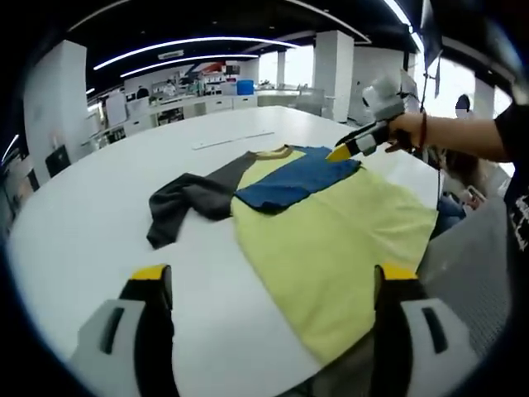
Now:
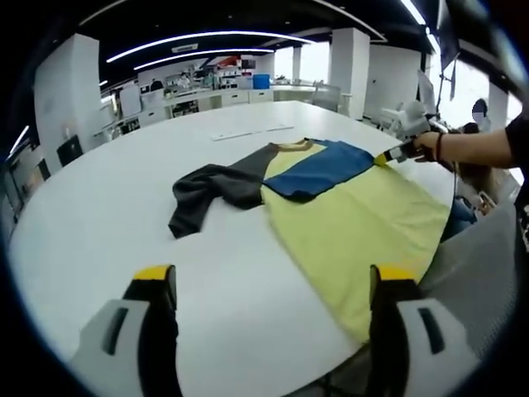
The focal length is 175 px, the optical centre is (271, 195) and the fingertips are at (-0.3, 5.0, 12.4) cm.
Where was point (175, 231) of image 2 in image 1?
[153, 241]
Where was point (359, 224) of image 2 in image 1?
[334, 235]
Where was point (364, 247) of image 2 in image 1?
[340, 261]
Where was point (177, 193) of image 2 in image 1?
[152, 205]
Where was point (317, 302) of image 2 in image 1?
[282, 320]
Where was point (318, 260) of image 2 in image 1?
[288, 274]
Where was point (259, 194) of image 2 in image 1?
[229, 206]
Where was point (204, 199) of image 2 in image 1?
[179, 210]
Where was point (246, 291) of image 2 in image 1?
[218, 302]
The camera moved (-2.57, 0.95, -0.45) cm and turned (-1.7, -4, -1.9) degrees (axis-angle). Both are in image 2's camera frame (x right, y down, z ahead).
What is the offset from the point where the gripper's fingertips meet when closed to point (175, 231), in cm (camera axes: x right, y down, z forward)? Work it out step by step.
Match in image 1: (153, 241)
Lens distortion: too large to triangulate
Depth by eye ≈ 22.1 cm
Right of the camera ≈ -13.8 cm
Down from the camera ≈ 5.1 cm
From the fingertips = (right, down, depth) − fingertips = (-13.8, 5.1, 22.1) − (-0.3, 5.0, 12.4) = (-13.5, 0.1, 9.7) cm
Between the fingers? no
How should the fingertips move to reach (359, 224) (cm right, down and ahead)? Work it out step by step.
Match in image 1: (334, 235)
Lens distortion: too large to triangulate
Depth by eye ≈ 24.0 cm
Right of the camera ≈ 13.3 cm
Down from the camera ≈ 4.4 cm
From the fingertips = (right, down, depth) − fingertips = (13.3, 4.4, 24.0) − (-0.3, 5.0, 12.4) = (13.6, -0.6, 11.6) cm
Between the fingers? no
